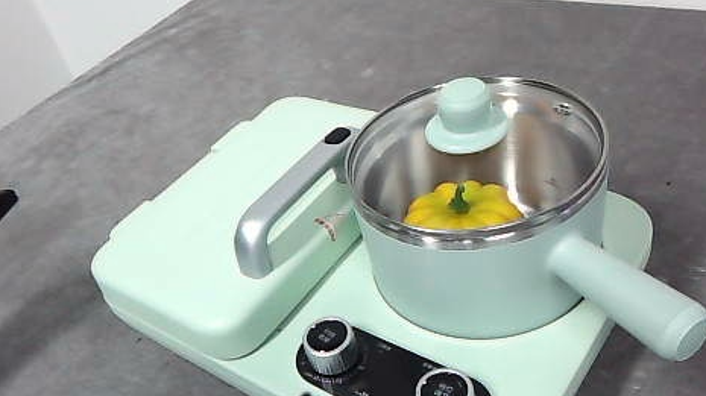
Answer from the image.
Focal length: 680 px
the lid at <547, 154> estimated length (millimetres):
153
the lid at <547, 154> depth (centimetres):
42.9
